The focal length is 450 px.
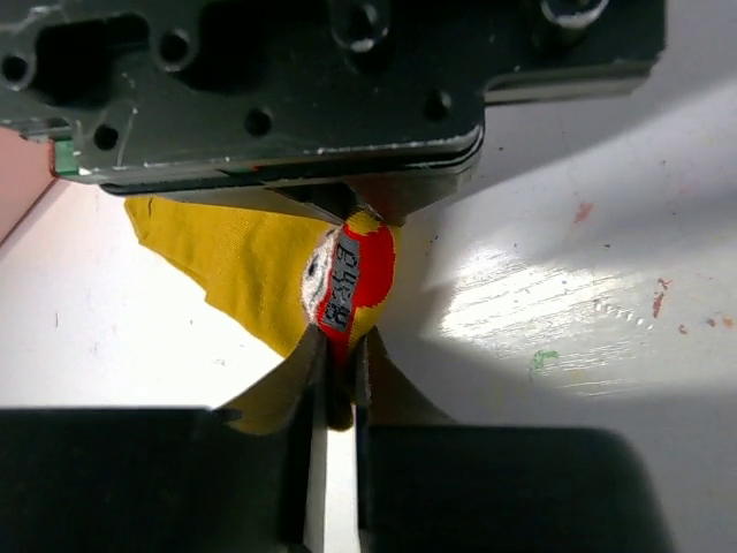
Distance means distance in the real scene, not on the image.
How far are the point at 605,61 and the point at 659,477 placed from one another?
9.7 centimetres

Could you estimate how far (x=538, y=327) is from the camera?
0.122 meters

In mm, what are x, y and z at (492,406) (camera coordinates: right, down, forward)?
(36, 36, 128)

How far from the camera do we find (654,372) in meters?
0.104

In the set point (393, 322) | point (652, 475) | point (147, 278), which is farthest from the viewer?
point (147, 278)

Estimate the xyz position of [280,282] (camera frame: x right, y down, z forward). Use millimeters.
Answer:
(-33, 1, 175)

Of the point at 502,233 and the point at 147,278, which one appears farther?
the point at 147,278

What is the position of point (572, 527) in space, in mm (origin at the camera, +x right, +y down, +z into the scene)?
(14, 16, 29)

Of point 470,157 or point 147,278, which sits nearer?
point 470,157

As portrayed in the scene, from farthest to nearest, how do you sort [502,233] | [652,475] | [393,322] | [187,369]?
1. [187,369]
2. [393,322]
3. [502,233]
4. [652,475]

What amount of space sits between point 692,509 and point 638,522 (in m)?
0.093

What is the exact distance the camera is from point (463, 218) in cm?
13.8

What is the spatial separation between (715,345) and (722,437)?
0.020m

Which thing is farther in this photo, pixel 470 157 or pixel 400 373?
pixel 400 373

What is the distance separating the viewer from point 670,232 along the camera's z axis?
10.4cm

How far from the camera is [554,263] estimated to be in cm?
12.1

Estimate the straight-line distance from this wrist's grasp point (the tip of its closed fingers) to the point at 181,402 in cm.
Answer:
12.9

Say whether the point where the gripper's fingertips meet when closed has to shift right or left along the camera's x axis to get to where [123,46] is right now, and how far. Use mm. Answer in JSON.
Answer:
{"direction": "left", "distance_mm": 25}

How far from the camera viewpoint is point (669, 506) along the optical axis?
0.101 metres

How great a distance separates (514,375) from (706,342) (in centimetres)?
4.5

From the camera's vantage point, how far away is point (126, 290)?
27.9cm

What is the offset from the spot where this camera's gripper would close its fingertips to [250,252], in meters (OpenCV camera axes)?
(-0.041, -0.028, 0.032)

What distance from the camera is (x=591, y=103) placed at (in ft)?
0.386

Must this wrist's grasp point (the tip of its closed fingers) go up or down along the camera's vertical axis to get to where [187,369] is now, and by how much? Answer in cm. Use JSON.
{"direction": "down", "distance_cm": 2.8}

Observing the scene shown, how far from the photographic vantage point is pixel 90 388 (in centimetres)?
30.4

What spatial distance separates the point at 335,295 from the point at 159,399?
0.565 feet

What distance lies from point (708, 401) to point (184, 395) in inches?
8.48
